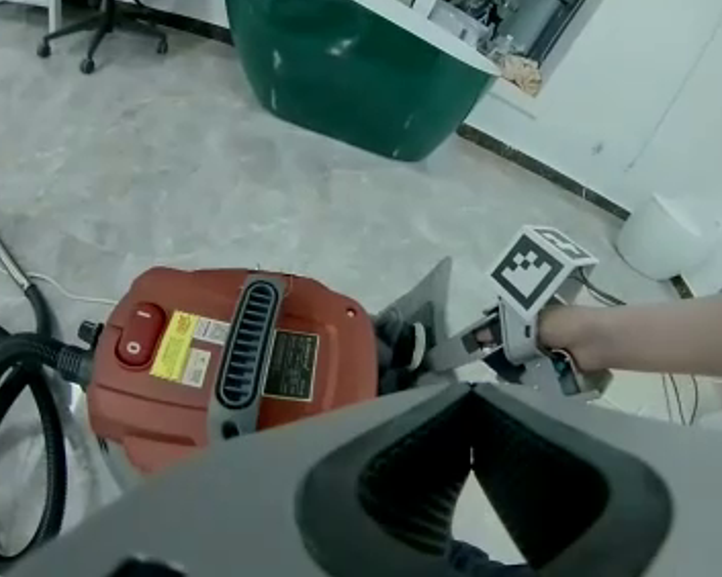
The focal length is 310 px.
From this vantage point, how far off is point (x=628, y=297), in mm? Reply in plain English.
Relative to the camera, point (x=628, y=297) sits at a depth of 1219 millimetres.

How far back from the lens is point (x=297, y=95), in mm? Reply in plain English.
Point (x=297, y=95) appears at a camera distance of 1074 millimetres.

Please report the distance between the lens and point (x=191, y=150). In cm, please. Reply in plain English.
The range from the camera to point (x=191, y=150) is 97.9 centimetres.

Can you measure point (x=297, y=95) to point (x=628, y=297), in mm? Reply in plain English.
The segment joining point (x=297, y=95) and point (x=628, y=297) has a length of 1831 millimetres.

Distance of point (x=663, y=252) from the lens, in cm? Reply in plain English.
From the viewpoint of this photo, point (x=663, y=252) is 122.8 centimetres away.

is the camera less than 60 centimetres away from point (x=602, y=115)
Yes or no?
no

